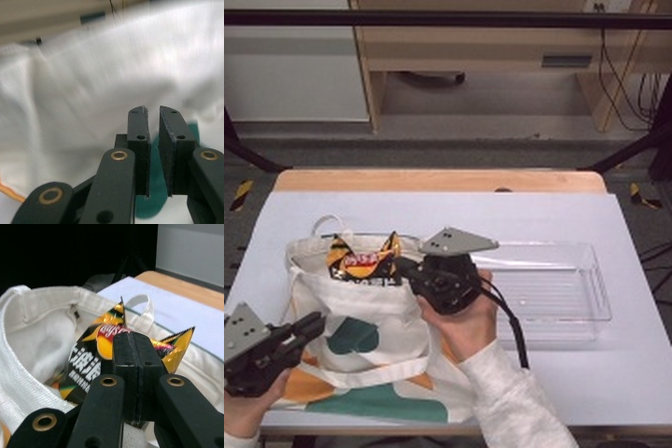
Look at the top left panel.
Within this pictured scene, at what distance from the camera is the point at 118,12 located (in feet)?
5.357

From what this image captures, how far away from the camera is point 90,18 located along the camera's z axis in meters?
1.565

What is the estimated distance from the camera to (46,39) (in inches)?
86.00

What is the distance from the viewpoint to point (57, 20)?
57.01 inches

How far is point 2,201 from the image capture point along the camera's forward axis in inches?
9.80
